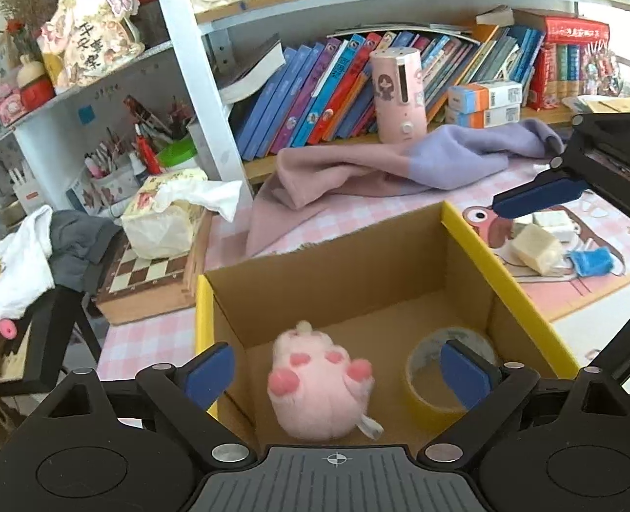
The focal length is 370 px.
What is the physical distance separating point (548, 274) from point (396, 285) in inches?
7.61

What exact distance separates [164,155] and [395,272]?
1.719ft

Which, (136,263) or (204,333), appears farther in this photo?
(136,263)

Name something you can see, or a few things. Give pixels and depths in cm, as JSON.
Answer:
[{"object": "pink plush toy", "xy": [318, 385], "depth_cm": 26.3}, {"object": "pink dispenser", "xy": [398, 92], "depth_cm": 52.0}, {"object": "chessboard", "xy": [147, 273], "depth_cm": 45.6}, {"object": "pale block", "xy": [535, 246], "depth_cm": 35.8}, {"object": "tissue pack", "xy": [167, 219], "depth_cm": 42.6}]

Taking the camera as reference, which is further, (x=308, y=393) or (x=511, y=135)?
(x=511, y=135)

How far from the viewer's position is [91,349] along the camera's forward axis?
66.1cm

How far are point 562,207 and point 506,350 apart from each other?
1.060ft

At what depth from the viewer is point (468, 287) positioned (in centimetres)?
31.2

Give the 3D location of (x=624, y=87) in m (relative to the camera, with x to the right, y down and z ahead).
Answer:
(0.731, -0.411, 0.559)

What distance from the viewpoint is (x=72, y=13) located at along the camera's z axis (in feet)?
1.179

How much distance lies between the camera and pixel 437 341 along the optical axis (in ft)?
1.009

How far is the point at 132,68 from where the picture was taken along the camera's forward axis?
0.693 m

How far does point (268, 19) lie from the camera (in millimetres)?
653

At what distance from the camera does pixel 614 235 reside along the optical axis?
384mm

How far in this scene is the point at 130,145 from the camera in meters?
0.742

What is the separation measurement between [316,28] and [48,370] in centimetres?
80.8

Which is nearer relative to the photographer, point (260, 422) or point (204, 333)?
point (204, 333)

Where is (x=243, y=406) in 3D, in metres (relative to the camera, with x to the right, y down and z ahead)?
(-0.064, 0.131, 0.295)
